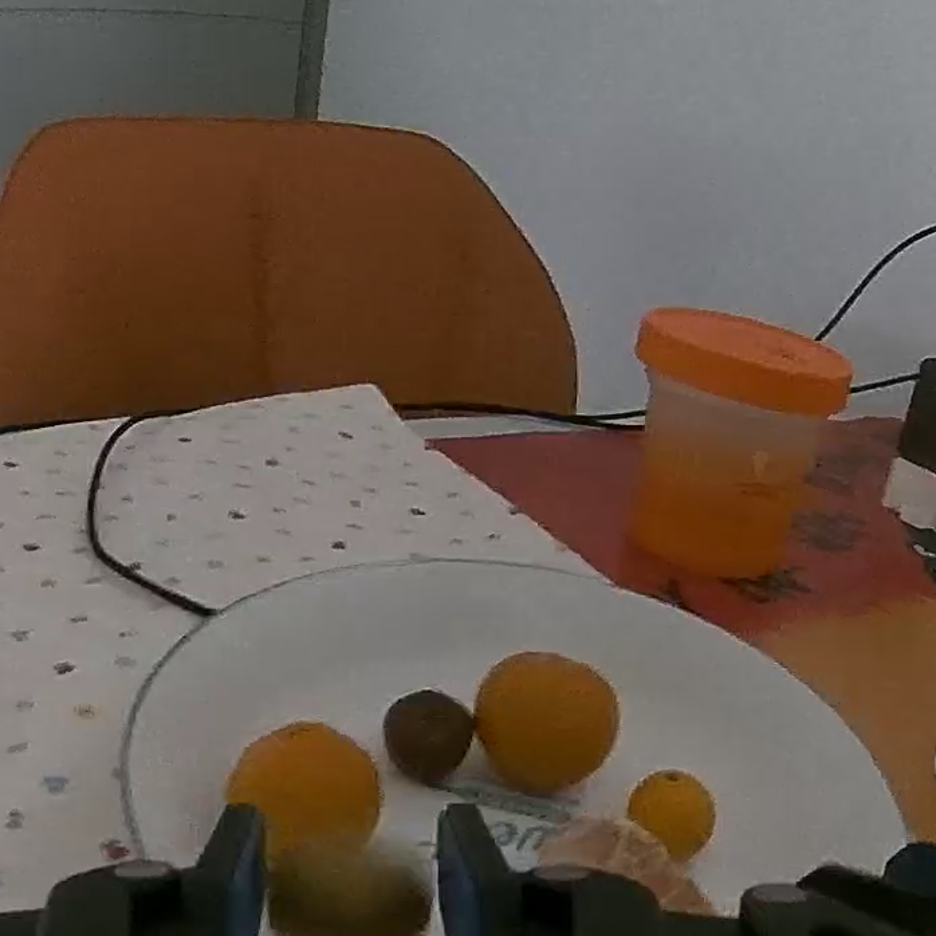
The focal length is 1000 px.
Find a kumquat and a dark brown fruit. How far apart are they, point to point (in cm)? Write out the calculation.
Kumquat: at (672, 813), depth: about 25.7 cm
Dark brown fruit: at (428, 732), depth: about 28.2 cm
Gap across the image: about 6.8 cm
Depth gap = 28.2 - 25.7 = 2.5 cm
Total distance = sqrt(gap across the image^2 + depth gap^2) = sqrt(6.8^2 + 2.5^2) = 7.2 cm
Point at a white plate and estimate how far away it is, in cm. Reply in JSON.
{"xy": [703, 663], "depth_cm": 31.3}
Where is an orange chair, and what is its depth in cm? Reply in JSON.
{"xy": [260, 274], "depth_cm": 73.8}
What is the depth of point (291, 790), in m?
0.24
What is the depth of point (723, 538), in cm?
43.9
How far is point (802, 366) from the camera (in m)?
0.40
